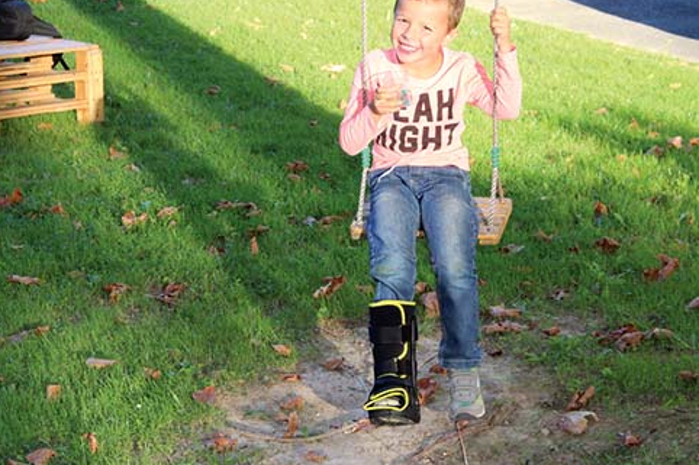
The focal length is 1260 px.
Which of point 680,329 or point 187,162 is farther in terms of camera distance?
point 187,162

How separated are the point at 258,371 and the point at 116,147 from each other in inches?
149

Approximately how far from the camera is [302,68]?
10864 millimetres

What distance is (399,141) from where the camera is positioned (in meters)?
4.70

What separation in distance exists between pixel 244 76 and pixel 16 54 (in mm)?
2422

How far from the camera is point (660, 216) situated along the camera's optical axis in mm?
6855

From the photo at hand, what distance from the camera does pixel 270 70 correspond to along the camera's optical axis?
1088 cm

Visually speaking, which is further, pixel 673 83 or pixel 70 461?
pixel 673 83

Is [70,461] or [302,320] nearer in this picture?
[70,461]

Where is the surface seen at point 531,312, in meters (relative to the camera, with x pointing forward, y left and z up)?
(5.74, -0.83, -0.36)

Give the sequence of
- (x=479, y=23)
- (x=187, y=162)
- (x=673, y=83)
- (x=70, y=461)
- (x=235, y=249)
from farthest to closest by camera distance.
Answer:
(x=479, y=23) > (x=673, y=83) > (x=187, y=162) > (x=235, y=249) > (x=70, y=461)

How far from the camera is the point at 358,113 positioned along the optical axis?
15.1 ft

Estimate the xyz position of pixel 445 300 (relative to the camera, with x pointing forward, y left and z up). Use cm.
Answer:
(462, -35, -25)

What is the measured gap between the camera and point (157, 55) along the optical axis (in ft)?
37.4

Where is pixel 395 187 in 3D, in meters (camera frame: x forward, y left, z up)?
(4.65, -0.17, 0.17)

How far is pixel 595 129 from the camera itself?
8755mm

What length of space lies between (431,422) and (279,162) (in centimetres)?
372

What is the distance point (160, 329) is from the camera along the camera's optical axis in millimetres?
5486

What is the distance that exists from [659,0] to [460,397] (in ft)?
38.3

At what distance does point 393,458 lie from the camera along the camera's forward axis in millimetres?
4406

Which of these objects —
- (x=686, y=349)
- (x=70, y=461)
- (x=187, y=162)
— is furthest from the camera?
(x=187, y=162)

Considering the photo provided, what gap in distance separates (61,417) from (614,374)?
83.1 inches

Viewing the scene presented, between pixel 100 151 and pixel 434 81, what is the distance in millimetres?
4268
